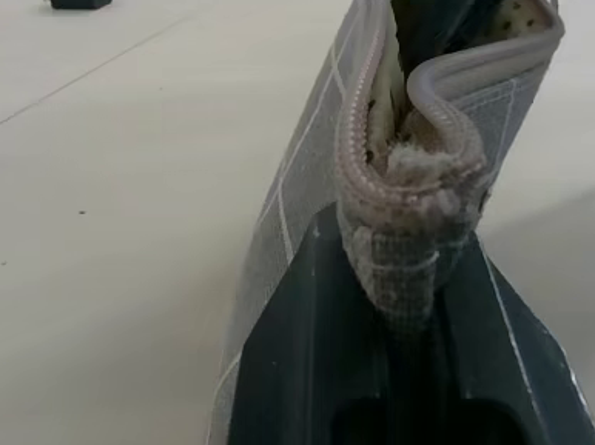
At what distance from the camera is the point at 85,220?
273mm

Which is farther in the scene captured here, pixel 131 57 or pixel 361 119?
pixel 131 57

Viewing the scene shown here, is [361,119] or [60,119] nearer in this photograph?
[361,119]

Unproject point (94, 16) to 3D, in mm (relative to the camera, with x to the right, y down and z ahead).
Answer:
(-193, -198, 577)

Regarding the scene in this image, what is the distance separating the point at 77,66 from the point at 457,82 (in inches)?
16.28

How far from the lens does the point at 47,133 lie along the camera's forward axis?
35.6cm

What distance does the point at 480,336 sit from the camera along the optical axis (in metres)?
0.061

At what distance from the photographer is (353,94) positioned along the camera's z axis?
0.080m

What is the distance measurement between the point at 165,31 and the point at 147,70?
0.103 meters

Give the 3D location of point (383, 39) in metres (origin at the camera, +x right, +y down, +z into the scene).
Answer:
(0.014, -0.029, 0.094)

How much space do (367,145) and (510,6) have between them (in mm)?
79

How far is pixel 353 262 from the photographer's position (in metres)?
0.066

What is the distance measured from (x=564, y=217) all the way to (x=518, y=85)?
6.59 inches

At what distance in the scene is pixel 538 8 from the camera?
0.122 m

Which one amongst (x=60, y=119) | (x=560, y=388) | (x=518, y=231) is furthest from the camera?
(x=60, y=119)

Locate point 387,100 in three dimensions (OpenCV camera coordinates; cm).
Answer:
(1.2, -1.7, 8.3)

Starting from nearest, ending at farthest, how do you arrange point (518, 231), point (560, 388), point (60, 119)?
point (560, 388) → point (518, 231) → point (60, 119)

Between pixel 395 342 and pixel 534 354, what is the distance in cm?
1.4

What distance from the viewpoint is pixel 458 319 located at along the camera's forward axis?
0.063 meters

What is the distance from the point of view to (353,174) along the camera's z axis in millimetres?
65

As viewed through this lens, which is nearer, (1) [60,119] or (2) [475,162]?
(2) [475,162]

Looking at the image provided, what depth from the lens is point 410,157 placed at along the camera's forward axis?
6.4cm

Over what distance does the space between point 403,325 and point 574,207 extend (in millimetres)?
227
